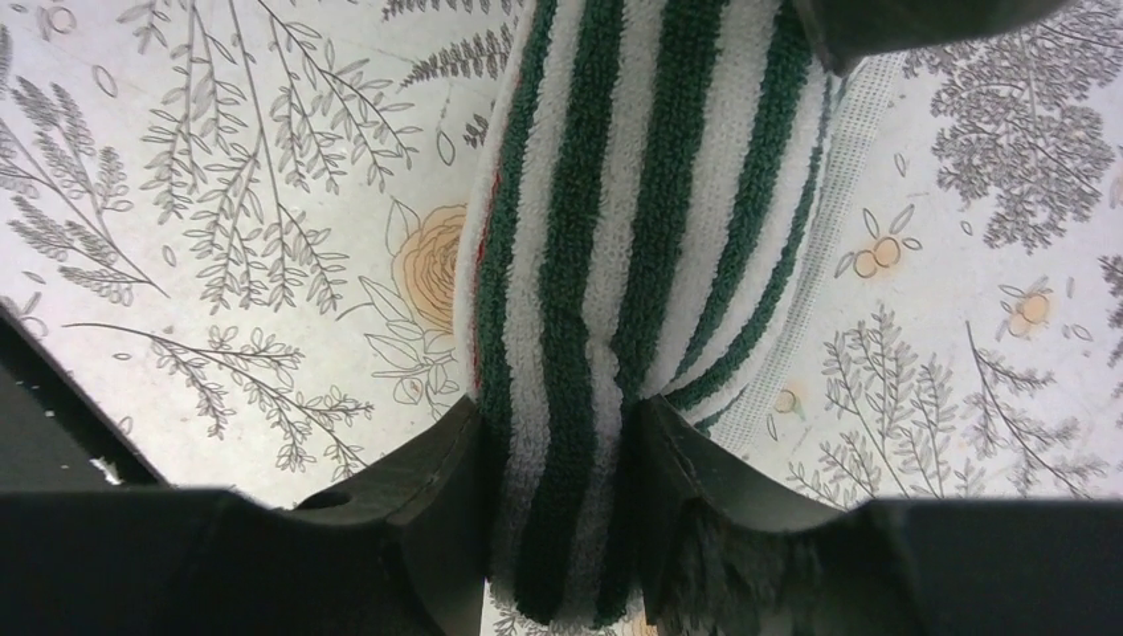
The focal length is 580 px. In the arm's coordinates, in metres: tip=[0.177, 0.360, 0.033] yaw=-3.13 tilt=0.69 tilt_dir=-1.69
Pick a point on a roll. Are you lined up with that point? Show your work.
Roll: at (637, 199)
Where the gripper would land if lowered straight down: (563, 391)
Gap right in the picture ≈ 0.011 m
Gap up in the picture ≈ 0.048 m
Picture right, in the arm's axes = (cos(yaw), sin(yaw)) = (cos(-3.13), sin(-3.13)) = (-1.000, -0.012)
Picture up, in the arm's axes = (-sin(yaw), cos(yaw)) = (0.012, -1.000)
Move = gap right * picture right + gap up * picture up = 0.011 * (-1.000, -0.012) + 0.048 * (0.012, -1.000) = (-0.010, -0.048) m
Target = tip + move = (0.177, 0.360) + (-0.010, -0.048) = (0.167, 0.312) m
Length of the move = sqrt((-0.010)^2 + (-0.048)^2) = 0.049 m
Lined up (within 0.02 m)? 0.049 >= 0.02, so no
